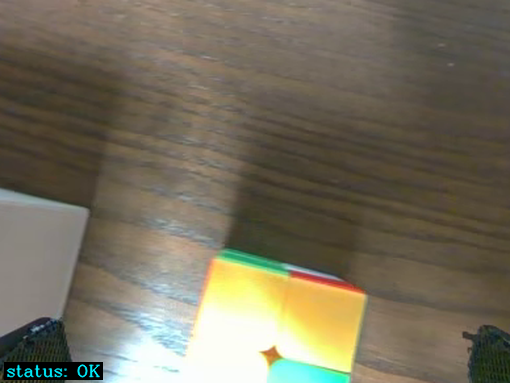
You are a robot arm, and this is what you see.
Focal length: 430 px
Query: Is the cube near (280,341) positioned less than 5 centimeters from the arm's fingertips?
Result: yes
